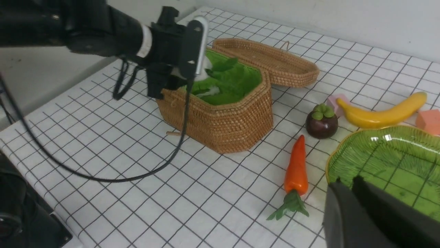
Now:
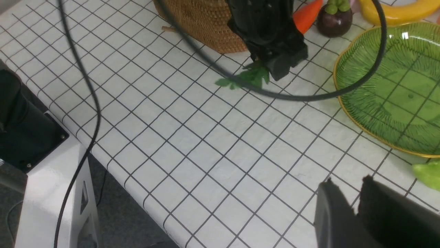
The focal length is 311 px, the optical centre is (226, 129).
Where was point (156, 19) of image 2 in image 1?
[161, 123]
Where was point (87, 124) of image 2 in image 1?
[90, 225]
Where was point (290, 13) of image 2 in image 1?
moved
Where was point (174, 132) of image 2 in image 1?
[175, 233]
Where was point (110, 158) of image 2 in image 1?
out of view
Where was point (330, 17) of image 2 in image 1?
[317, 122]
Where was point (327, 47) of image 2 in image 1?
[318, 148]
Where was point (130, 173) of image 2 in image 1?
out of view
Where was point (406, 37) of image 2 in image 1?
[389, 139]
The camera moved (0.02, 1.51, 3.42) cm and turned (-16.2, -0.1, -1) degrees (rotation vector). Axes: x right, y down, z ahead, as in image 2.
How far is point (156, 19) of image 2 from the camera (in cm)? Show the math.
Same point in image 1: (161, 123)
Lens distortion: small
Corrected for the turn = (161, 123) rotated by (16.2, 0.1, 1) degrees = (159, 31)
Disparity in y = 31 - 19 = 12 px
Pixels from centre = 31 - 129 = -98 px
Depth = (focal length * move down - pixels from centre * move ahead) / disparity = (311 * 1.51 - (-98) * 3.42) / 12 = (469.61 - (-335.16)) / 12 = 804.77 / 12 = 67.1 cm
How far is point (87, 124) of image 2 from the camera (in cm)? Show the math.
Same point in image 1: (90, 225)
Lens distortion: small
Corrected for the turn = (90, 225) rotated by (16.2, 0.1, 1) degrees = (96, 132)
Disparity in x = 96 - 87 = 9 px, too small to triangulate
Depth ≈ 56.9 cm
